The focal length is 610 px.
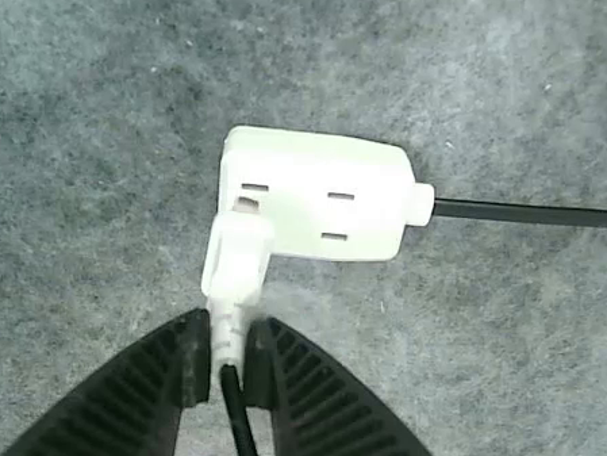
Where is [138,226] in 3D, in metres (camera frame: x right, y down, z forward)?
(-0.049, 0.000, 0.180)

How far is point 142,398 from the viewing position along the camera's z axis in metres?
0.10

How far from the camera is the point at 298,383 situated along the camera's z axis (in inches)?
4.31

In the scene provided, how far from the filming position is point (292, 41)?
155 mm

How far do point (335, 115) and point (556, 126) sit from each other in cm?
5.9

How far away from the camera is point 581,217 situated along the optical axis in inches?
7.03

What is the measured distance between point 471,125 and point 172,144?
0.08 meters

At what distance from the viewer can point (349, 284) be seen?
0.628ft

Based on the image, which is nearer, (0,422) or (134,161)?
(134,161)

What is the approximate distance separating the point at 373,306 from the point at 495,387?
54 mm

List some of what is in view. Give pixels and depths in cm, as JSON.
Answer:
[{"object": "white outlet block", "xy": [330, 195], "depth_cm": 15.3}, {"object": "grey carpet", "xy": [26, 69], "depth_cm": 15.7}, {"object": "white plug", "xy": [237, 263], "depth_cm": 13.8}]

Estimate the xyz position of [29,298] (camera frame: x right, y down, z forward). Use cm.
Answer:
(-8.9, 2.3, 19.3)

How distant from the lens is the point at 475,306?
0.641 feet

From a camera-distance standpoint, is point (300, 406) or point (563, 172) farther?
point (563, 172)

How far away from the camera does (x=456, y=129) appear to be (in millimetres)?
167

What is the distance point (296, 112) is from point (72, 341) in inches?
4.30

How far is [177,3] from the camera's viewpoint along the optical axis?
0.15 metres

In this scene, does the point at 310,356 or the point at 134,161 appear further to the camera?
the point at 134,161
